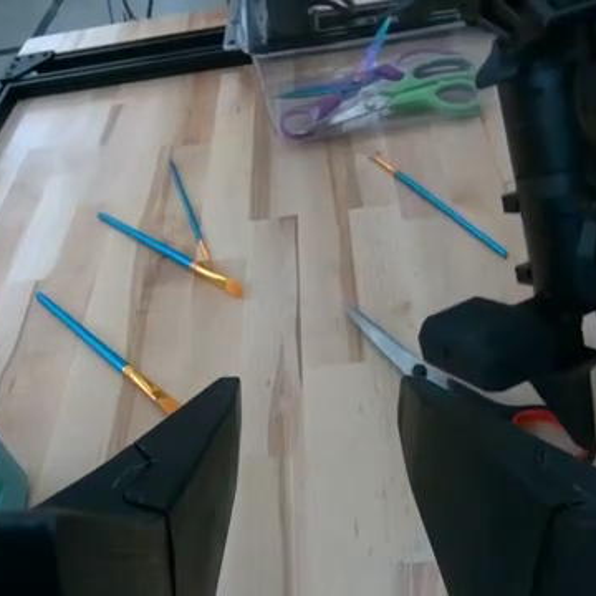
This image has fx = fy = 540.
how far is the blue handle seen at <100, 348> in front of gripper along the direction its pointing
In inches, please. roughly 10.8 inches
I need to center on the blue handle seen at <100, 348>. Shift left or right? left
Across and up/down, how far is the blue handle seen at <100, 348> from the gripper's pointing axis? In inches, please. left by 5.6 inches, down by 4.6 inches
